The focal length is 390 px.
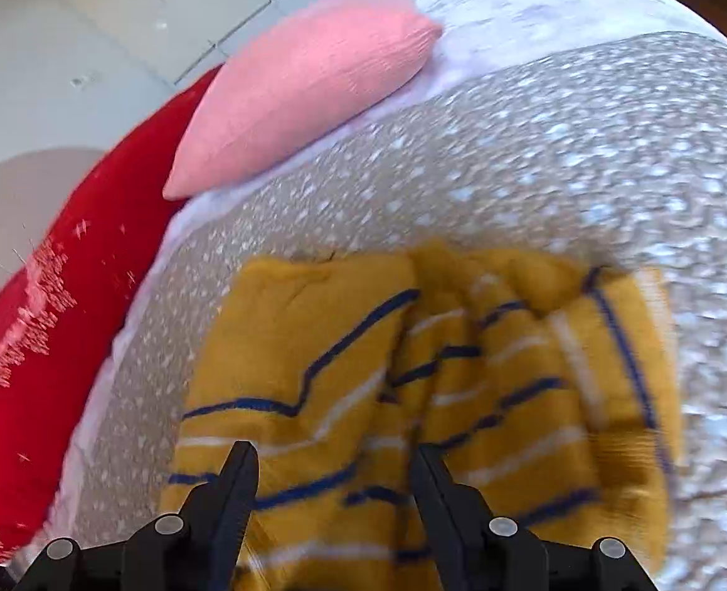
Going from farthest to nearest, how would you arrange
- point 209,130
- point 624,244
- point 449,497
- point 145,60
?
point 145,60
point 209,130
point 624,244
point 449,497

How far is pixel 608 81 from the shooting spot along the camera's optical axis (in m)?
0.22

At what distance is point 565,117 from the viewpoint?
0.23 metres

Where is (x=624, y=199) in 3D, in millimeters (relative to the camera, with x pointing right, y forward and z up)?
(138, 168, 56)

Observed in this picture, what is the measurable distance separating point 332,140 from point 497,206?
0.796 ft

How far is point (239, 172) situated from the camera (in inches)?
18.31

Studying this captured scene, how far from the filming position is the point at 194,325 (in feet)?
1.06

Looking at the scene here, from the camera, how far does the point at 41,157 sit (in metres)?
1.12

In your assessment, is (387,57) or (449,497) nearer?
(449,497)

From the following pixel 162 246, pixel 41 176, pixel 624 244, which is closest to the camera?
pixel 624 244

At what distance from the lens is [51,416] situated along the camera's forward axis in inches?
15.76

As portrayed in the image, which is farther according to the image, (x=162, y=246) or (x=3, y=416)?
(x=162, y=246)

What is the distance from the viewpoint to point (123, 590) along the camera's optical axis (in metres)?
0.04

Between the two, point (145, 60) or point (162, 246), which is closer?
point (162, 246)

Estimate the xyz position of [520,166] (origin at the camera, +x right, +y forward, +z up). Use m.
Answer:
(0.098, 0.221, 0.083)

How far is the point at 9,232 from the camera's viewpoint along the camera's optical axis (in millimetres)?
966

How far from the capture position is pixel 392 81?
0.38m

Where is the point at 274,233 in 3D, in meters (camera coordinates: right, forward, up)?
(-0.078, 0.337, 0.057)

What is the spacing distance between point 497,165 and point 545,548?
8.85 inches

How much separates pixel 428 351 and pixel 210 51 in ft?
7.12

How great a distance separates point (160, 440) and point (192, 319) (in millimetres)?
118

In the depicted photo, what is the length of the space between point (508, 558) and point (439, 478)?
0.03 m

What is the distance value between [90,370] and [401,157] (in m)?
0.51
